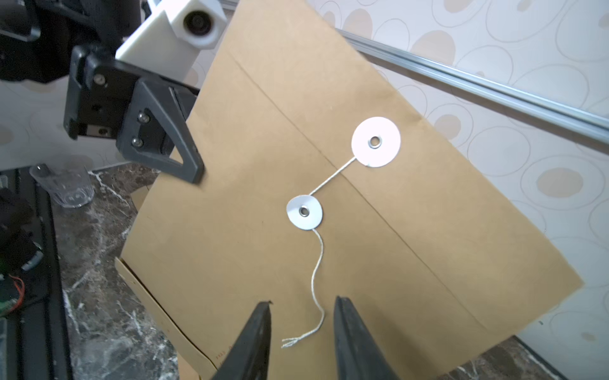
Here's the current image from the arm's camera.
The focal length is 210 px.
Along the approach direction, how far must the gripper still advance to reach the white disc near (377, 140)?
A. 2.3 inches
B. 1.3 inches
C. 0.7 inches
A. 2.3 inches
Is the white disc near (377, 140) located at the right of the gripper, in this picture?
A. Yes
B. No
A. Yes
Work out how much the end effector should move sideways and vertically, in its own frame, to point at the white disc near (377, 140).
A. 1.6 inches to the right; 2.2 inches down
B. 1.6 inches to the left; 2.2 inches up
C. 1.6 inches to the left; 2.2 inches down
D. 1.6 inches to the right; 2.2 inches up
D. 1.6 inches to the right; 2.2 inches up
